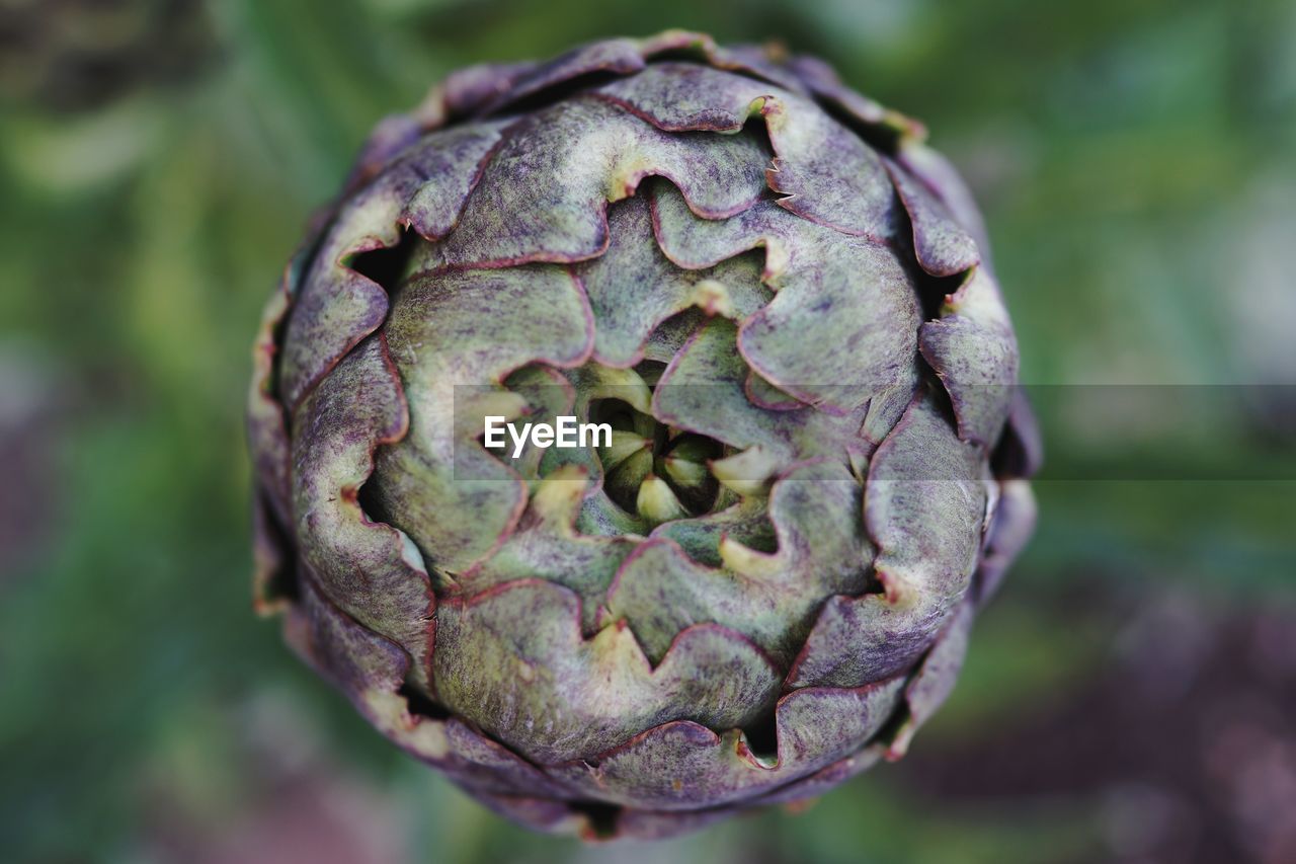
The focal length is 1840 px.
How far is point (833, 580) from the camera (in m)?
0.213
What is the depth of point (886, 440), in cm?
21.5
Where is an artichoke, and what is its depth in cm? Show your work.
Position in the image: (703, 466)
Endpoints: (514, 816), (767, 51)
Span in pixels = √((767 − 514)² + (816 − 51)²) = 806 px
True span ≈ 9.5 cm
Distance = focal length × true span / span in pixels = 1840 × 9.5 / 806 = 21.7 cm
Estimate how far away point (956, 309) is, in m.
0.220
